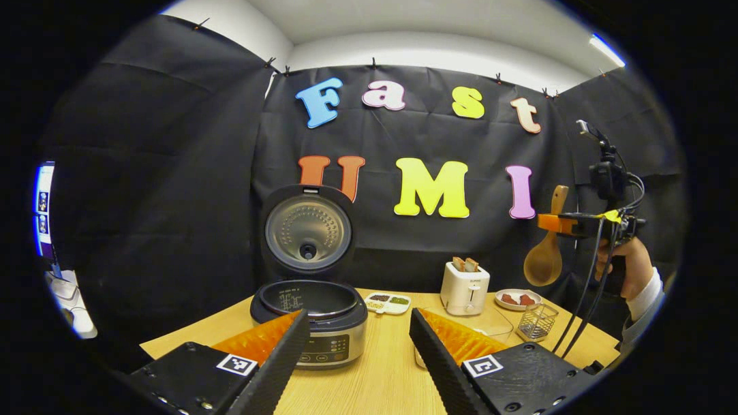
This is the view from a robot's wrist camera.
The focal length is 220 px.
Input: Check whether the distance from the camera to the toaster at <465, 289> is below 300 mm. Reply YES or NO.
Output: NO
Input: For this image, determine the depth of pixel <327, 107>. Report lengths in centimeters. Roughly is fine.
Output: 105 cm
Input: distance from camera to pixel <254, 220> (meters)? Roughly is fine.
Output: 0.99 m
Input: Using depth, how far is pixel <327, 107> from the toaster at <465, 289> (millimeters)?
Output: 1131 mm
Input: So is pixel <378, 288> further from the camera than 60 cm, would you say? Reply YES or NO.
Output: YES
